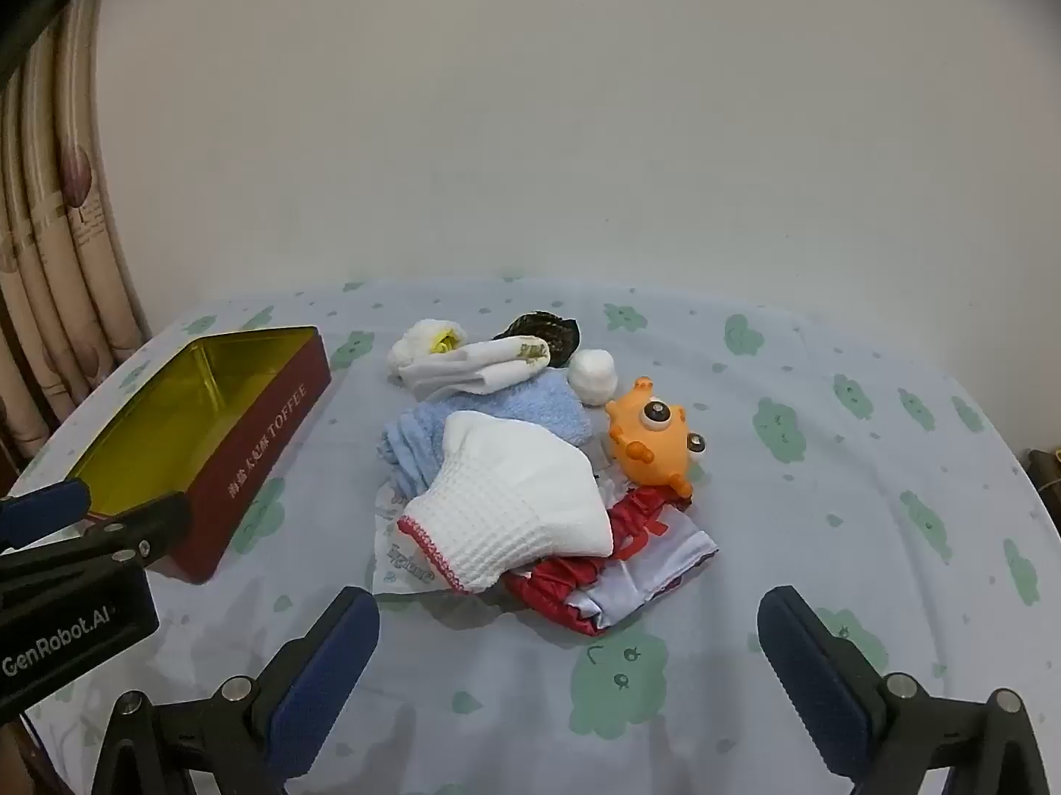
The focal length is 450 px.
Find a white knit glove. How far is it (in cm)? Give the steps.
Location: (512, 498)
Edges: (399, 520), (590, 467)
Apparent span = sqrt((590 - 399)^2 + (520 - 467)^2) = 198 px
Physical span ≈ 9.0 cm
Depth = focal length * physical span / apparent span = 450 * 9.0 / 198 = 20.5 cm
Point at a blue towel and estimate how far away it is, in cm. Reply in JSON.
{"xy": [410, 445], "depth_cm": 23.4}
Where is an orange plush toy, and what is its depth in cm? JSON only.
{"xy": [654, 445], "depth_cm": 23.8}
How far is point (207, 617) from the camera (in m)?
0.19
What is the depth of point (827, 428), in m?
0.34
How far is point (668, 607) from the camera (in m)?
0.22
